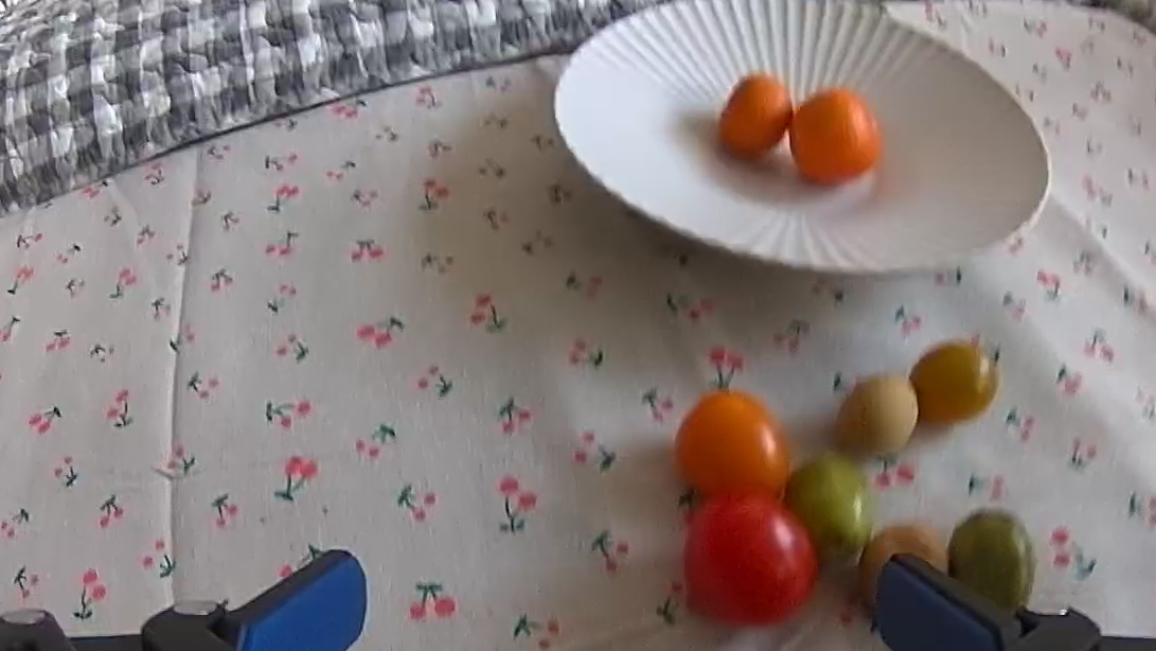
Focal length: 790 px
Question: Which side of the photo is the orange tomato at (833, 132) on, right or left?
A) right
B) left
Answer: A

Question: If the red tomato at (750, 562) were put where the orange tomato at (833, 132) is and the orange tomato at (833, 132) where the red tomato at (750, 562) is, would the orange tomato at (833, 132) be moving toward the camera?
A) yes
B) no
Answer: A

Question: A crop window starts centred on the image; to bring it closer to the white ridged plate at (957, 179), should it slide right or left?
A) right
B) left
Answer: A

